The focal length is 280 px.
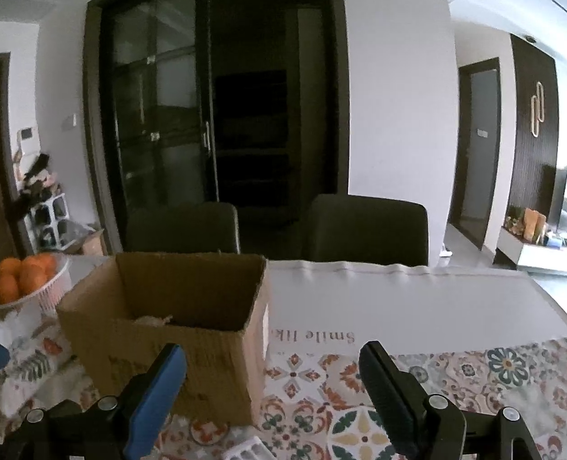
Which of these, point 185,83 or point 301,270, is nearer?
point 301,270

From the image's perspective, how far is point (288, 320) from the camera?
0.449 m

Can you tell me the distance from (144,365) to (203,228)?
51.6 centimetres

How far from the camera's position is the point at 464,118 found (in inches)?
109.49

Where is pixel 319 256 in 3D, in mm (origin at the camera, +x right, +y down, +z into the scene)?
(104, 76, 809)

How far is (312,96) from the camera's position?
1.460 m

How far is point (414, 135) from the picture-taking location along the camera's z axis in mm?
1262

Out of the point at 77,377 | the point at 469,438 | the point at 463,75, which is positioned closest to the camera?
the point at 469,438

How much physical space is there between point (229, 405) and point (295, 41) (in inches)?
66.59

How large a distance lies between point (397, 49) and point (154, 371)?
5.083 feet

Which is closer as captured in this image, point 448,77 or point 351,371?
point 351,371

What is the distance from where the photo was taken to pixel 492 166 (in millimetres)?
2277

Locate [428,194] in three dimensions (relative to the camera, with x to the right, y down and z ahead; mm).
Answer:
(783, -213, 1364)

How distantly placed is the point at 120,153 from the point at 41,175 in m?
0.639

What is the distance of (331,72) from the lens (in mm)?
1342

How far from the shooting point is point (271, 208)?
5.531 feet

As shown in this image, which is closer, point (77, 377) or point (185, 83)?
point (77, 377)

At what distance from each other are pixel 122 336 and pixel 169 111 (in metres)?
1.537

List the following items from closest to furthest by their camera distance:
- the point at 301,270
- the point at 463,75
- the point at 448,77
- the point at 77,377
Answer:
1. the point at 77,377
2. the point at 301,270
3. the point at 448,77
4. the point at 463,75

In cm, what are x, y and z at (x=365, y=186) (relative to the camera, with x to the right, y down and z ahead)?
(41.6, -23.1, 137.8)

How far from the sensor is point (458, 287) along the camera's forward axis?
1.734 ft

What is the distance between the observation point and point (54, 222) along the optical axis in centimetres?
142.1

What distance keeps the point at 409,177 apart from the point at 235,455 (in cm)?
142.7
